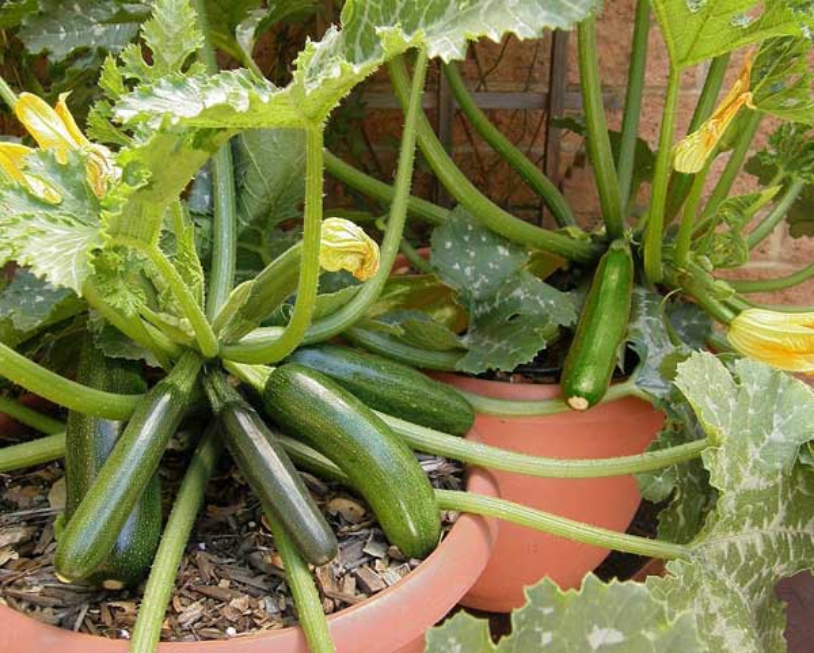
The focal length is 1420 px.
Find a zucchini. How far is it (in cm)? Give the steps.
Position in the image: (92, 459)
Endpoints: (87, 337), (130, 584)
Size in the image = √((130 - 87)² + (584 - 337)²) = 251 px
Physical size ≈ 20.6 cm
Distance from the camera = focal length × physical size / size in the image = 1420 × 20.6 / 251 = 116.5 cm
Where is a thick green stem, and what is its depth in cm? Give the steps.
Position in the image: (535, 462)
Endpoints: (377, 413), (695, 456)
Size in the image = √((695 - 377)² + (456 - 413)²) = 321 px
Physical size ≈ 27.9 cm
Distance from the camera = focal length × physical size / size in the image = 1420 × 27.9 / 321 = 123.4 cm
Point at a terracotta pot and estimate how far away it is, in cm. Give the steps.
Position in the image: (556, 494)
Endpoints: (508, 611), (581, 413)
Size in the image = √((581 - 508)² + (611 - 413)²) = 211 px
Physical size ≈ 21.1 cm
Distance from the camera = focal length × physical size / size in the image = 1420 × 21.1 / 211 = 142.0 cm
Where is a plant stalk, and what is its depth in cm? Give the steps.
Position in the image: (558, 526)
Endpoints: (436, 496), (688, 555)
Size in the image = √((688 - 436)² + (555 - 496)²) = 259 px
Physical size ≈ 21.6 cm
Distance from the camera = focal length × physical size / size in the image = 1420 × 21.6 / 259 = 118.4 cm
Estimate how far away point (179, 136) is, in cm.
99.3
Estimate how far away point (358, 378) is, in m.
1.283
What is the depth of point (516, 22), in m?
0.991
